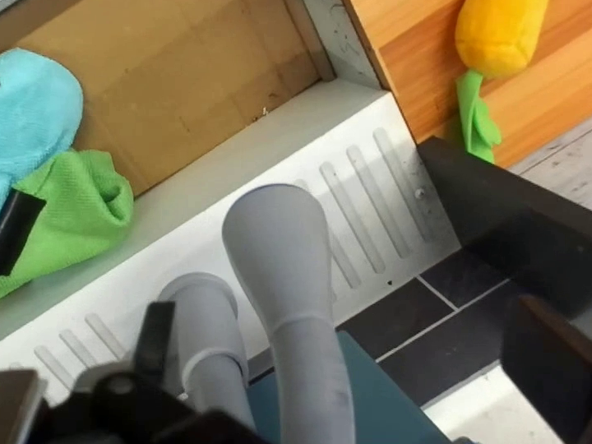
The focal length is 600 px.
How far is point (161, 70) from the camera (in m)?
0.398
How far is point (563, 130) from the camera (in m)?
0.373
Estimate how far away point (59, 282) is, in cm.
37.8
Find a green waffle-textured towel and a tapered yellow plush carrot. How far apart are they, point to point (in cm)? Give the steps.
Green waffle-textured towel: pixel (78, 182), depth ≈ 33.9 cm
Tapered yellow plush carrot: pixel (506, 4), depth ≈ 31.0 cm
Gap across the image ≈ 24.4 cm
Depth gap = 33.9 - 31.0 = 2.9 cm
Distance = √(gap across the image² + depth gap²) = √(24.4² + 2.9²) = 24.6 cm
